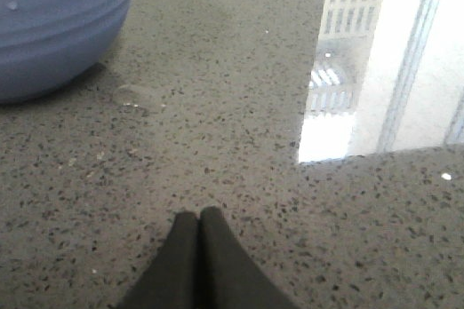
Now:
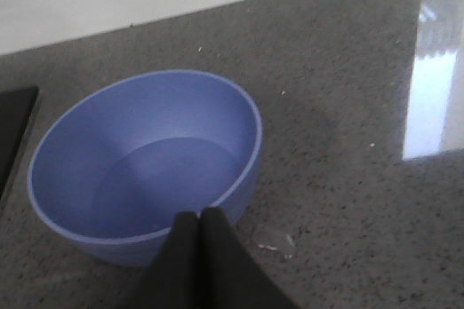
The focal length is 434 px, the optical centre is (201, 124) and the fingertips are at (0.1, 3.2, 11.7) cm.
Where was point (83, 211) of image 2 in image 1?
out of view
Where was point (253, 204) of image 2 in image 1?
[122, 70]
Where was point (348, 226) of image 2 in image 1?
[228, 89]
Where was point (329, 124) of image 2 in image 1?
[224, 16]
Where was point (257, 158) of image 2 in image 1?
out of view
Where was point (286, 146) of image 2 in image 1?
[174, 29]
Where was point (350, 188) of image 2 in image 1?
[237, 61]
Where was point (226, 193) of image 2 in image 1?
out of view
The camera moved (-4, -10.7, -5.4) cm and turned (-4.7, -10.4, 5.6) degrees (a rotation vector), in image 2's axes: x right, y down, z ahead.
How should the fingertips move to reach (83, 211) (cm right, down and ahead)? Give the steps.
Match in image 1: out of view, so can't triangulate
Estimated depth ~ 30.5 cm
Right of the camera = (x - centre x) * depth / focal length = (83 - 201) * 30.5 / 434 = -8.3 cm
Down from the camera = (y - centre y) * depth / focal length = (211 - 124) * 30.5 / 434 = 6.1 cm
Offset = (right, down, depth) - fingertips = (-8.3, 6.1, 30.5) - (0.1, 3.2, 11.7) = (-8.4, 2.9, 18.8) cm
Would closing now pinch that exact spot? no
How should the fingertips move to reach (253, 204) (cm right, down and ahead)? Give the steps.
Match in image 1: (122, 70)
Lens distortion: small
Without the rotation = (122, 70) rotated by (4.7, 10.4, -5.6) degrees = (194, 39)
Disparity in y = 39 - 204 = -165 px
Pixels from centre = 39 - 124 = -85 px
Depth = (focal length * move down - pixels from centre * move ahead) / disparity = (434 * (-10.7) - (-85) * (-5.4)) / (-165) = (-4643.8 - 459) / (-165) = -5102.8 / (-165) = 30.9 cm
Right of the camera = (x - centre x) * depth / focal length = (253 - 201) * 30.9 / 434 = 3.7 cm
Down from the camera = (y - centre y) * depth / focal length = (204 - 124) * 30.9 / 434 = 5.7 cm
Offset = (right, down, depth) - fingertips = (3.7, 5.7, 30.9) - (0.1, 3.2, 11.7) = (3.6, 2.5, 19.2) cm
Would closing now pinch that exact spot? no
